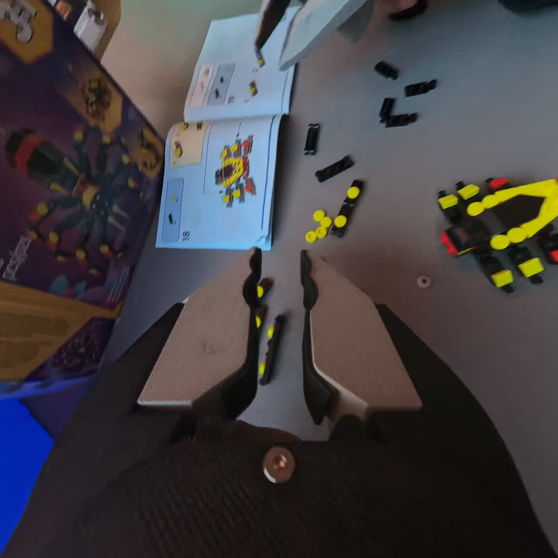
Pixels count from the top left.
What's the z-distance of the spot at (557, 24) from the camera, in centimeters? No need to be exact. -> Around 20cm.
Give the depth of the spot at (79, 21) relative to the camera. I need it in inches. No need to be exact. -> Around 8in.
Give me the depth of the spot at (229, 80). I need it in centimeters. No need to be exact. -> Around 26cm.
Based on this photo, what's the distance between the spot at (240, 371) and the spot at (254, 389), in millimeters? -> Around 10mm.
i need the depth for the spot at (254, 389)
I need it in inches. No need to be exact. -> Around 3in.
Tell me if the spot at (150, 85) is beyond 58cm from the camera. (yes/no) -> No.
